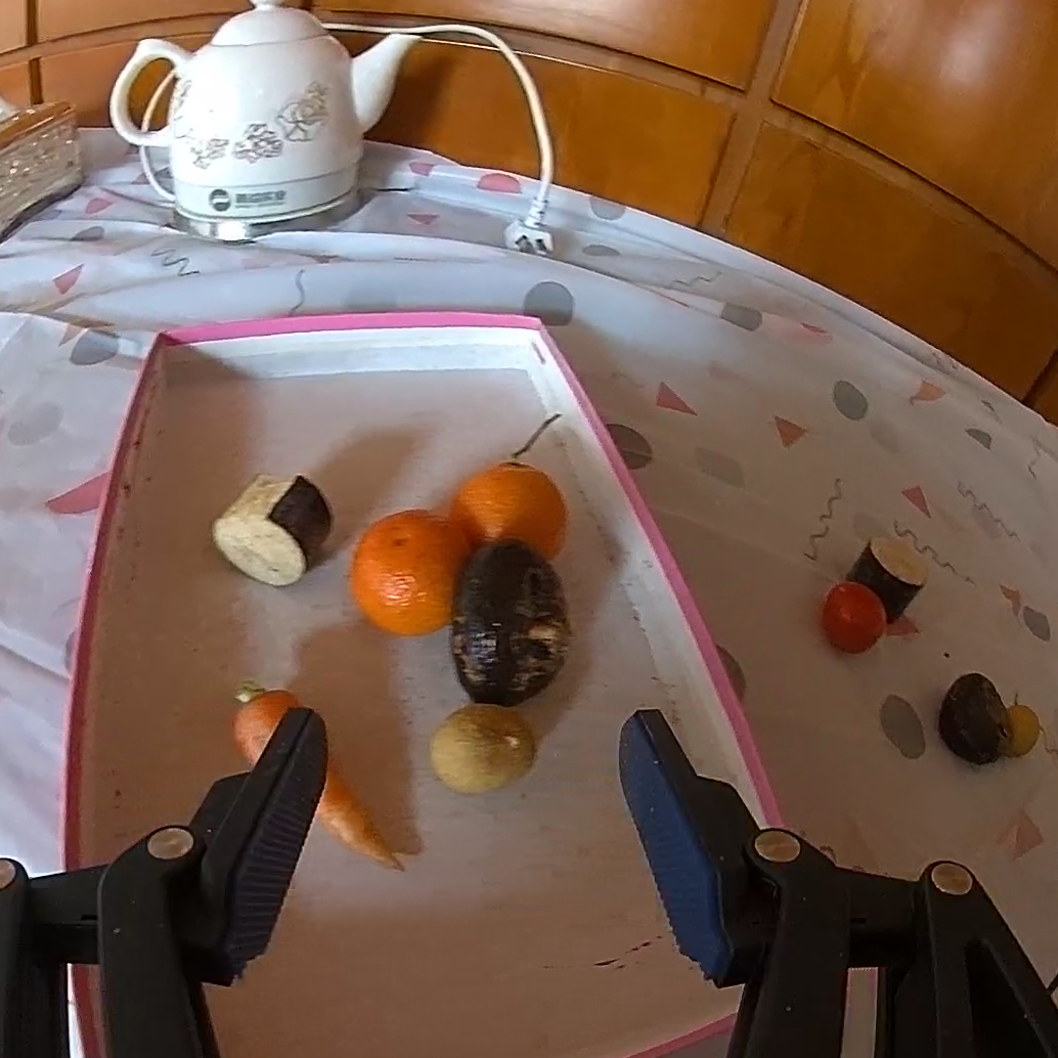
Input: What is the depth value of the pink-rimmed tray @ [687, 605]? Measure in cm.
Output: 19.4
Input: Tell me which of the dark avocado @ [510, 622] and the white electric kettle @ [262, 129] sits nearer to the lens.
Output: dark avocado
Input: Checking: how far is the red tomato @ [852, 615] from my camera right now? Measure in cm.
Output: 22.5
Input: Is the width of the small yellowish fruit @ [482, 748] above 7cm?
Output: no
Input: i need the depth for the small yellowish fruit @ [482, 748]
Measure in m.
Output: 0.159
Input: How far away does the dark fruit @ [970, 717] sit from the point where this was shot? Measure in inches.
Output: 7.9
